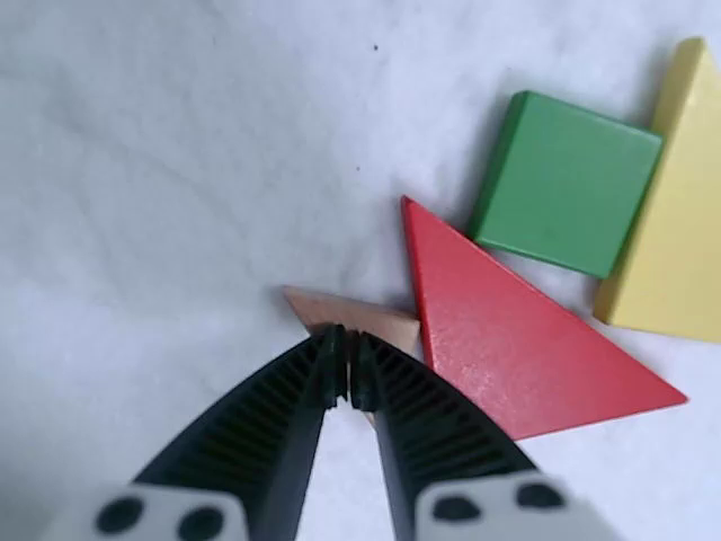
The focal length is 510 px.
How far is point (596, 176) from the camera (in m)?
0.11
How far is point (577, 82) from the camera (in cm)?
12.0
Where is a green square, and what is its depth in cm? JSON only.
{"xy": [563, 182], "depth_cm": 11.4}
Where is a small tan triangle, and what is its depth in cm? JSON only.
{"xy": [361, 317], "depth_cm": 12.3}
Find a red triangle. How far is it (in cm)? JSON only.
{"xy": [507, 327], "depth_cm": 12.5}
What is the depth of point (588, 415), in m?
0.13
